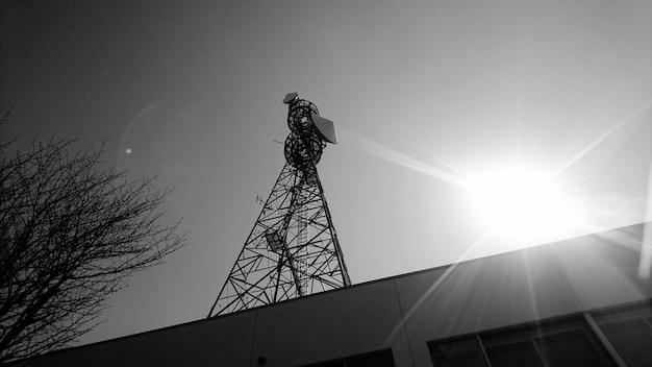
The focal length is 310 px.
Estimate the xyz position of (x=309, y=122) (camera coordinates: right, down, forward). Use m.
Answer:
(-0.85, -3.23, 16.23)

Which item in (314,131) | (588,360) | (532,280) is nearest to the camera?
(588,360)

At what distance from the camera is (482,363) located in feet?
18.6

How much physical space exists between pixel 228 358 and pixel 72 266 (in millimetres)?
3616

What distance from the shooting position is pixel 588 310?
227 inches

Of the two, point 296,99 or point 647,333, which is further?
point 296,99

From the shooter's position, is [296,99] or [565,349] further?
[296,99]

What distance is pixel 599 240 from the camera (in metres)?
6.56

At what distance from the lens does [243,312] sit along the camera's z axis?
742 centimetres

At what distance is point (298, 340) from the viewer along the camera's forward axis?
21.9ft

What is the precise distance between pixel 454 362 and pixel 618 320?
3.07m

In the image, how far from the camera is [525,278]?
648 centimetres

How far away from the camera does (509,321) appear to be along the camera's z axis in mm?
5961

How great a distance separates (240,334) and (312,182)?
8841mm

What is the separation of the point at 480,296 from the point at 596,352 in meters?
1.93

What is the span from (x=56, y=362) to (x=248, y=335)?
17.2ft

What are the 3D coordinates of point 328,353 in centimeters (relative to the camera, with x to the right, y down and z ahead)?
(5, 351, 632)

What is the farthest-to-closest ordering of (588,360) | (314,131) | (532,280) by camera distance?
(314,131) > (532,280) > (588,360)

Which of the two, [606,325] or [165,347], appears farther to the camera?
[165,347]

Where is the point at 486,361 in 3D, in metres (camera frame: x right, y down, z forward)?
(2.95, 3.26, 5.62)

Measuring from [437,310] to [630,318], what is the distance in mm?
3354

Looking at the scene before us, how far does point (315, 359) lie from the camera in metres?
6.33

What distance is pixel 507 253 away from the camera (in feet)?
22.8
